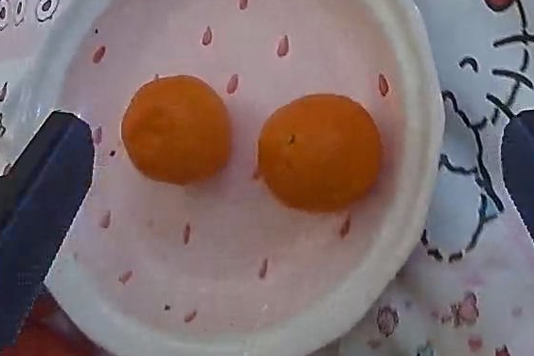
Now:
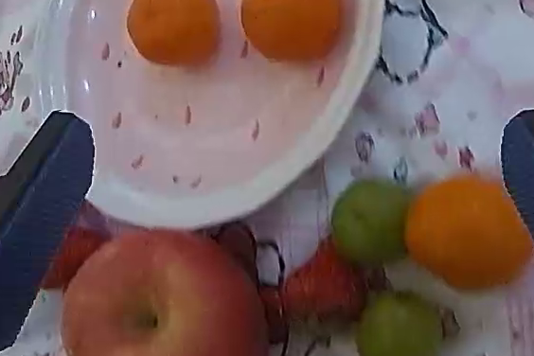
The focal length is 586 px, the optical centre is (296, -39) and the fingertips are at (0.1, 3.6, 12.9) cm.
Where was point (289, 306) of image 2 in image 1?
out of view
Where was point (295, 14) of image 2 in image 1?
[325, 166]
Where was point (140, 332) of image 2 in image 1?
out of view
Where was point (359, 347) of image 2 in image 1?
out of view
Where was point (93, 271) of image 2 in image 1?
out of view
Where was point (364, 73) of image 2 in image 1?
[400, 254]
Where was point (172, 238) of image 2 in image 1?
out of view
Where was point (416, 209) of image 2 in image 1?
out of view
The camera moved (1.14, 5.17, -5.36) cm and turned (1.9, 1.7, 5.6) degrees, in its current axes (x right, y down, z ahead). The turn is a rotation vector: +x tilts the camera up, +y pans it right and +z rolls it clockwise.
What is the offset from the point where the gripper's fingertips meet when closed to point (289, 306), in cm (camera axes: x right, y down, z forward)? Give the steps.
Match in image 1: out of view, so can't triangulate
Depth by eye ≈ 18.2 cm
Right of the camera ≈ -0.3 cm
Down from the camera ≈ 12.3 cm
Offset = (right, down, depth) - fingertips = (-0.3, 12.3, 18.2) - (0.1, 3.6, 12.9) = (-0.4, 8.7, 5.3) cm
Would closing now pinch that exact spot? no
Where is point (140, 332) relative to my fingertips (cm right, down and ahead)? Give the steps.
Match in image 1: out of view, so can't triangulate
Depth by eye ≈ 17.1 cm
Right of the camera ≈ -5.5 cm
Down from the camera ≈ 13.1 cm
Offset = (right, down, depth) - fingertips = (-5.5, 13.1, 17.1) - (0.1, 3.6, 12.9) = (-5.6, 9.5, 4.2) cm
Would closing now pinch that exact spot? no
